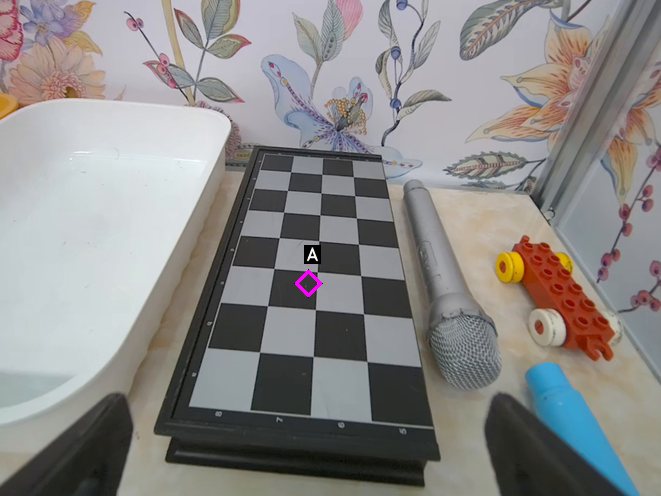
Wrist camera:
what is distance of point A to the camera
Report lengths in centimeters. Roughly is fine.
29
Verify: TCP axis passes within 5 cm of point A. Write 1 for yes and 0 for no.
0
